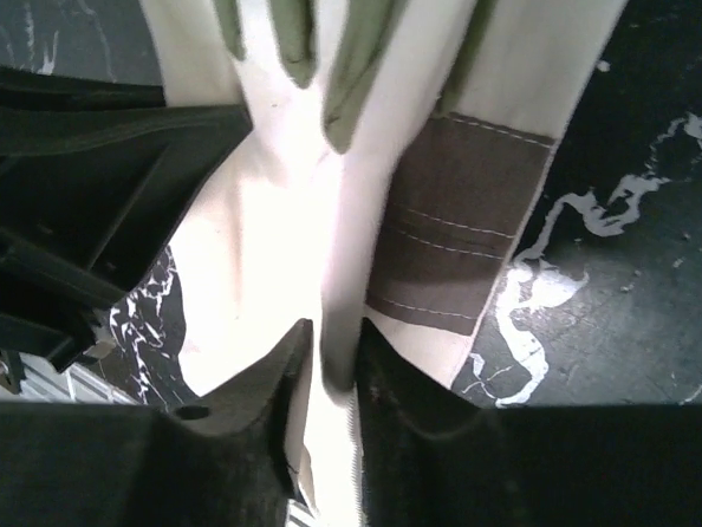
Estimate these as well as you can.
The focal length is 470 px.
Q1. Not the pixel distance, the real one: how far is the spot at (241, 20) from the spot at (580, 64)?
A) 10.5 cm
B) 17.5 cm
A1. A

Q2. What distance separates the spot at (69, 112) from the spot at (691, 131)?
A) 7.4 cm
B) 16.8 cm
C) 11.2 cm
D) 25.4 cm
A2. B

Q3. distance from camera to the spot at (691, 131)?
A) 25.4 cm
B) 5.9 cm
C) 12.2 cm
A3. C

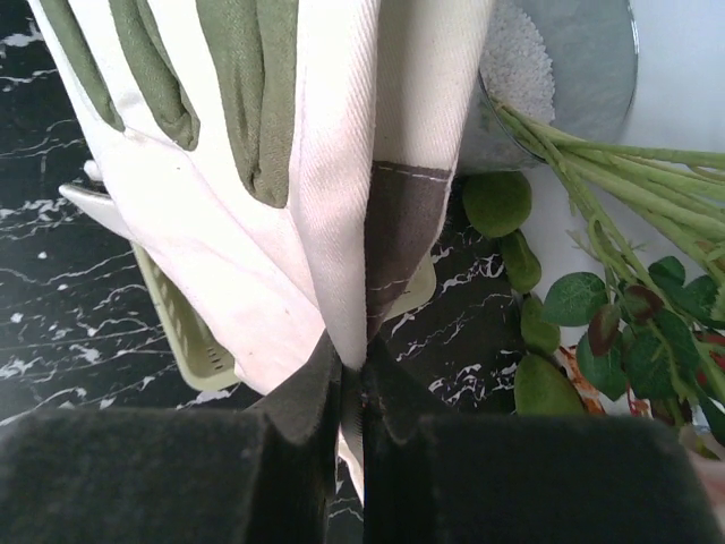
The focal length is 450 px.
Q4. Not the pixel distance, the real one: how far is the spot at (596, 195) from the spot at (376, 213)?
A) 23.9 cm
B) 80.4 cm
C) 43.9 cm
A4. A

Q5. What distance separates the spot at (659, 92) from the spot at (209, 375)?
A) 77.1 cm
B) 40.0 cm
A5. B

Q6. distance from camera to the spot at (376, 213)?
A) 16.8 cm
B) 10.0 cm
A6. B

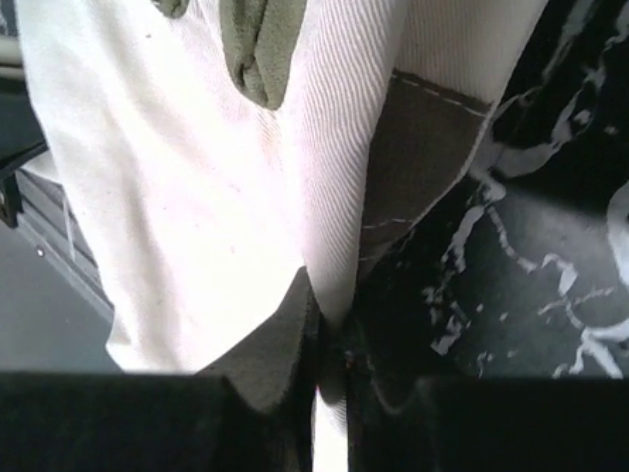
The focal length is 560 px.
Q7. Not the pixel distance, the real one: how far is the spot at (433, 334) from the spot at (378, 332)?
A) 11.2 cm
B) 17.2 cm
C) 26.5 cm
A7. A

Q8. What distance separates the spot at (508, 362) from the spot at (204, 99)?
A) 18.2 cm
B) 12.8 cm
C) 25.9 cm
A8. B

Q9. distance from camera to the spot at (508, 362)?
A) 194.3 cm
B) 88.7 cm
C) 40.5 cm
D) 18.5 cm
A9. D

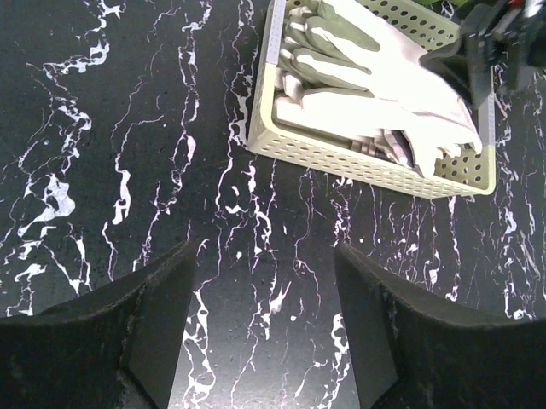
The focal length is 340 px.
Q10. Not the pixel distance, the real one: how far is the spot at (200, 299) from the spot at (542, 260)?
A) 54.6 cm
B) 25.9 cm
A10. A

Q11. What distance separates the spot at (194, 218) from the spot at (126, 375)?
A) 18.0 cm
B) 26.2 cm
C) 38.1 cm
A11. B

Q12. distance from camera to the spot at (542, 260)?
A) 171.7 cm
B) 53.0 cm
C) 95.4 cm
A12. B

